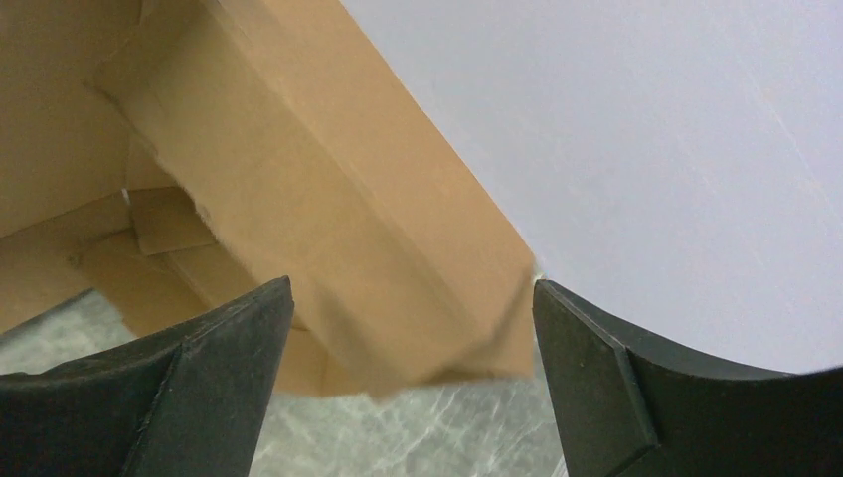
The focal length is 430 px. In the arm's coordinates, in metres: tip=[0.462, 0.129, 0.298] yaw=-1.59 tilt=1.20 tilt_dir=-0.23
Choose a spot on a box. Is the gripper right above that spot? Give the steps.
Box: at (230, 159)
Where the gripper would land: (381, 300)
Offset right in the image ≈ -0.061 m
Offset up in the image ≈ 0.053 m
Image right, in the arm's axes = (cos(yaw), sin(yaw)) = (cos(-1.59), sin(-1.59)) = (-0.019, -1.000)
Image up, in the arm's axes = (-sin(yaw), cos(yaw)) = (1.000, -0.019)
Move = offset right · image right + offset up · image up = -0.061 · (-0.019, -1.000) + 0.053 · (1.000, -0.019) = (0.054, 0.060) m
Goal = tip + move = (0.462, 0.129) + (0.054, 0.060) = (0.516, 0.189) m
Length of the move = √(0.054² + 0.060²) = 0.081 m
Lined up (within 0.02 m)? 0.081 ≥ 0.02, so no
